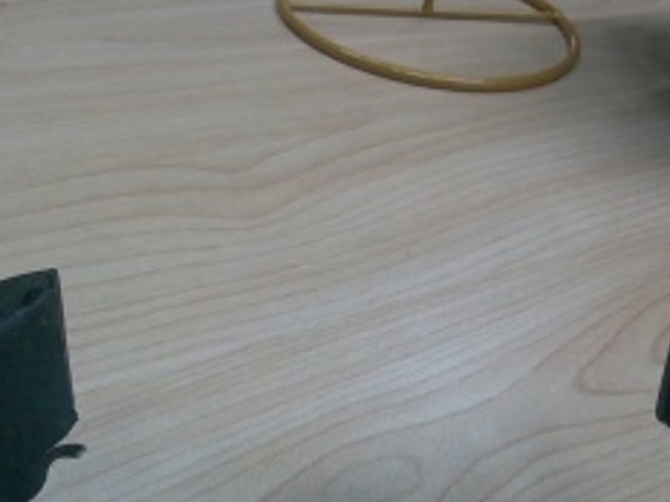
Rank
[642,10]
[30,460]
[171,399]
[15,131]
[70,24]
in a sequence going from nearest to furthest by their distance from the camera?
[30,460] < [171,399] < [15,131] < [70,24] < [642,10]

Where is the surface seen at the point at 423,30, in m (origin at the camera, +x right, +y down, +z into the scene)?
(0.045, -0.114, 0.331)

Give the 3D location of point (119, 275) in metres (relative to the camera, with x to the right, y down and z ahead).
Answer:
(-0.062, 0.007, 0.176)

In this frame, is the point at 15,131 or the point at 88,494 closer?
the point at 88,494

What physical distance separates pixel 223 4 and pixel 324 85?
0.091 m

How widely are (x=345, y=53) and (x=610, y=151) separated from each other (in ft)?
0.400

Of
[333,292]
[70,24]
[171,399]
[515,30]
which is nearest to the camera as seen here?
[171,399]

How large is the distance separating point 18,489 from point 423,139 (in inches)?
8.07

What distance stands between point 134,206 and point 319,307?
7.0 centimetres

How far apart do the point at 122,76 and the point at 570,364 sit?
202 mm

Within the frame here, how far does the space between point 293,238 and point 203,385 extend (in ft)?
0.202

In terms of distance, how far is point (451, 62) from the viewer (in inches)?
12.07

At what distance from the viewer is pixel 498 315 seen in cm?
18.5

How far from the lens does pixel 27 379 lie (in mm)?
76

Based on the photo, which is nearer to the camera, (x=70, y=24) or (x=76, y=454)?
(x=76, y=454)

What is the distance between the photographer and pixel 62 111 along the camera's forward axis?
234 mm

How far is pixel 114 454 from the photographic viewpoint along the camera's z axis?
0.446 ft

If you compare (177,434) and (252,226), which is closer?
(177,434)

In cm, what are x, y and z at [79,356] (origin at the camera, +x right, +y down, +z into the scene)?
(-6.5, 2.7, 15.4)

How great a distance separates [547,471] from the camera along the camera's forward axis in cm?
14.9

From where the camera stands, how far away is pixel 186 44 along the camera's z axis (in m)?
0.286

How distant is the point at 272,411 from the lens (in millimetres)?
150

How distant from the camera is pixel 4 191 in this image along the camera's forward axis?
19.6 centimetres
